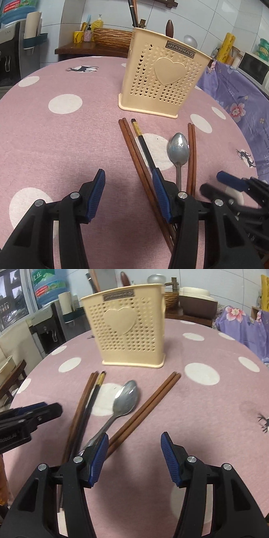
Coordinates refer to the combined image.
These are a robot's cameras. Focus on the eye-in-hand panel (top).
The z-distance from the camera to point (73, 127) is 18.2 cm.
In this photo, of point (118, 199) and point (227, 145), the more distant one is point (227, 145).
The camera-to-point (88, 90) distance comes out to 26.5 cm.
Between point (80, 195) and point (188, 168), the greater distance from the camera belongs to point (188, 168).
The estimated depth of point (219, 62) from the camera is 82.9 cm.
